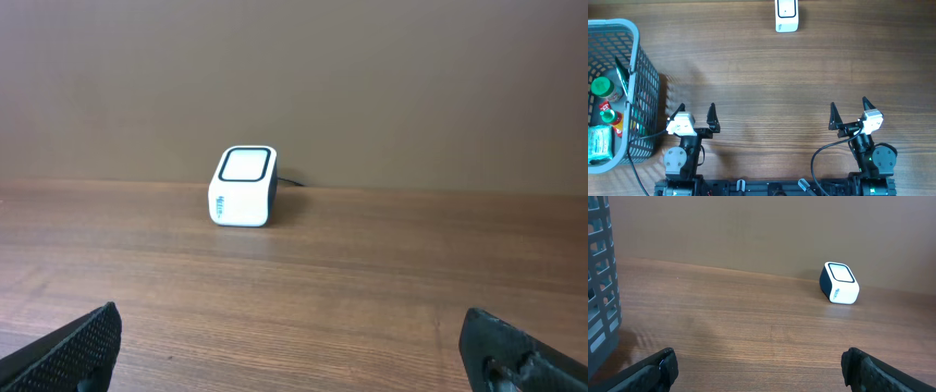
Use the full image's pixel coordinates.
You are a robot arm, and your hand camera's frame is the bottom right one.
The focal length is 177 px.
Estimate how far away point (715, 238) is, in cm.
57.1
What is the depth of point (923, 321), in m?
0.527
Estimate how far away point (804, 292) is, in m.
0.560
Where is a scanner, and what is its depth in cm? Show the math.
Pixel: (838, 282)
Edges: (819, 281), (858, 285)
Size in the image = √((858 − 819)² + (285 − 281)²) = 39 px
Physical size ≈ 11.7 cm
Depth = focal length × physical size ÷ size in the image = 177 × 11.7 ÷ 39 = 53.1 cm
